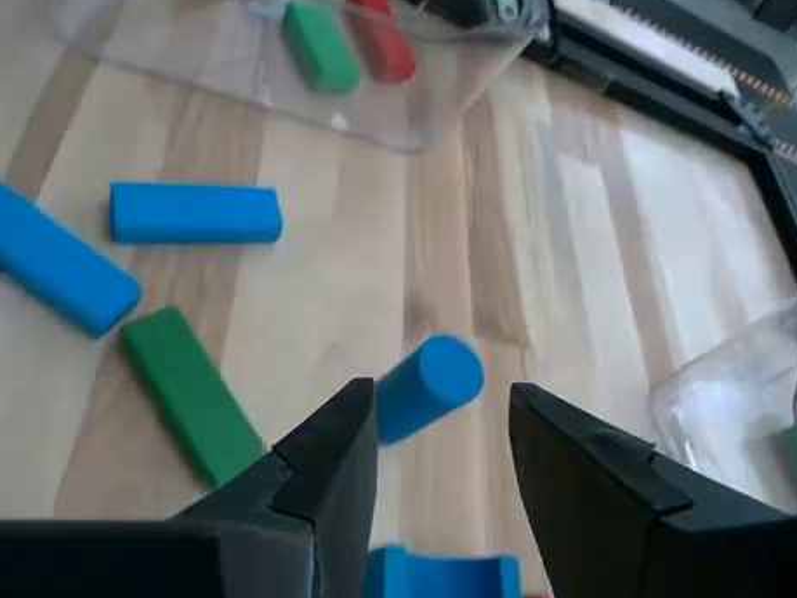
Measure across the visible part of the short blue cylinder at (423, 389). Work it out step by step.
Actual span ≈ 2.7 cm
Opposite edges: (405, 358), (440, 418)
Span in the image = √((440 − 405)² + (418 − 358)²) = 69 px
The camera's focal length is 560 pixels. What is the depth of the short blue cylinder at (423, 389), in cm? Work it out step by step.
Depth = focal length × actual span ÷ span in the image = 560 × 2.7 ÷ 69 = 21.9 cm
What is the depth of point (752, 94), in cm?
328.5
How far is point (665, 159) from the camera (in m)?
0.516
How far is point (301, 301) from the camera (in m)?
0.275
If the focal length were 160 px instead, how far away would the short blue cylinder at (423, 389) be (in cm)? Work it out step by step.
Depth = focal length × actual span ÷ span in the image = 160 × 2.7 ÷ 69 = 6.3 cm
